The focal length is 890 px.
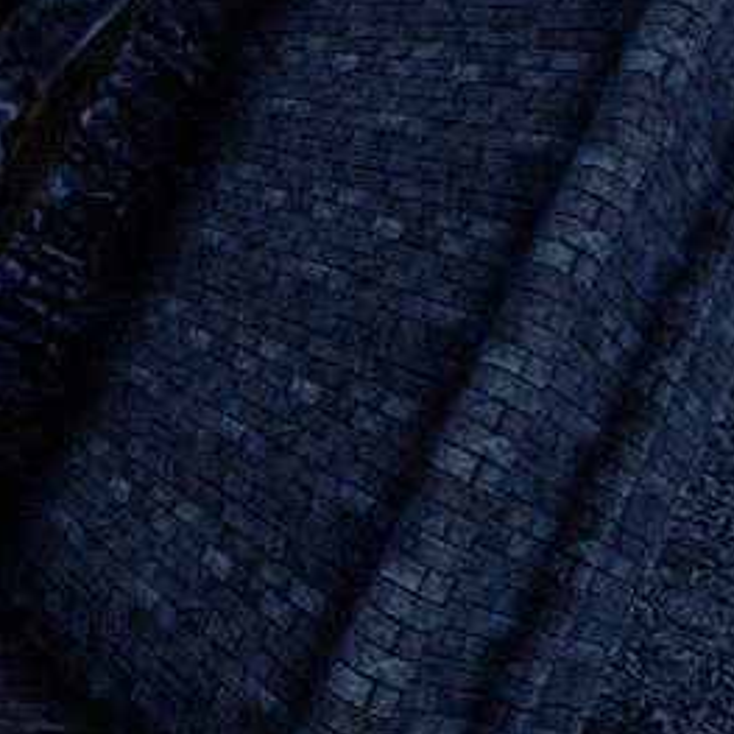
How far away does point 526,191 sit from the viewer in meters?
6.62

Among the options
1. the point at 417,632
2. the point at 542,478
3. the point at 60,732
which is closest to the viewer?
the point at 417,632

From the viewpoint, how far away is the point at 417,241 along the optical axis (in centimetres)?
707

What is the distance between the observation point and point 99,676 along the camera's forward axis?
291 inches

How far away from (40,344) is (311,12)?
433 centimetres

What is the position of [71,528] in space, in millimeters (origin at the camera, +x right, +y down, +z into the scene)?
(-2702, 1446, 8252)

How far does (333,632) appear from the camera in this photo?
6.27 metres

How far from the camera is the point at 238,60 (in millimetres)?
9454

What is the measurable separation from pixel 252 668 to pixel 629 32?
544cm

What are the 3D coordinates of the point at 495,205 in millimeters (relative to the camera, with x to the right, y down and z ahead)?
(977, -1254, 6745)

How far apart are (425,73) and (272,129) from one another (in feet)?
5.80

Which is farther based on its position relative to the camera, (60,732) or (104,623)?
(104,623)

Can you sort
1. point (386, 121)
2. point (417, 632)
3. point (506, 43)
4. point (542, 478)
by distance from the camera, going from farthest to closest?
point (386, 121) → point (506, 43) → point (542, 478) → point (417, 632)

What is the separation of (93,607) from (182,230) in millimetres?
3645

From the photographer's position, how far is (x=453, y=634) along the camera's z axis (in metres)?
5.99

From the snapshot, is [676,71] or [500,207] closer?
[676,71]

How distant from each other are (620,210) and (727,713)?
11980mm

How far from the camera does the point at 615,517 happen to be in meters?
6.81

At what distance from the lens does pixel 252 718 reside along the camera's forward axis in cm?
641

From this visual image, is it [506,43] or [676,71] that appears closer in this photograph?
[676,71]

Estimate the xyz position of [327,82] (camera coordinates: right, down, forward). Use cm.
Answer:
(-38, -277, 843)

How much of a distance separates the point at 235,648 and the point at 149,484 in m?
1.82

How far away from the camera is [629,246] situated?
616 cm
